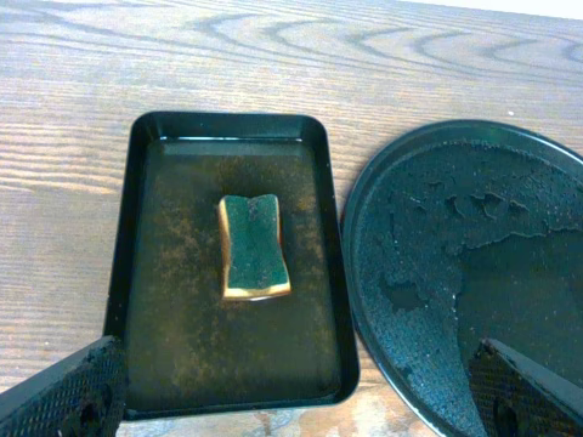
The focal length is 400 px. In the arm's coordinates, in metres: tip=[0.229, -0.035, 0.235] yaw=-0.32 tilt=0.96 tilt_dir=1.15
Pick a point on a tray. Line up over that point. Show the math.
Tray: pixel (225, 356)
Spot straight below the gripper: (251, 409)
Error right in the picture ≈ -0.023 m
Error up in the picture ≈ 0.039 m
Picture right, in the arm's axes = (cos(yaw), sin(yaw)) = (cos(-0.32), sin(-0.32)) = (0.949, -0.315)
Picture up, in the arm's axes = (-sin(yaw), cos(yaw)) = (0.315, 0.949)
Move = error right × picture right + error up × picture up = -0.023 × (0.949, -0.315) + 0.039 × (0.315, 0.949) = (-0.010, 0.044) m
New position = tip + move = (0.229, -0.035) + (-0.010, 0.044) = (0.219, 0.009) m
Distance to move = √((-0.010)² + 0.044²) = 0.045 m
Lined up before the move (within 0.02 m)? 0.045 ≥ 0.02, so no
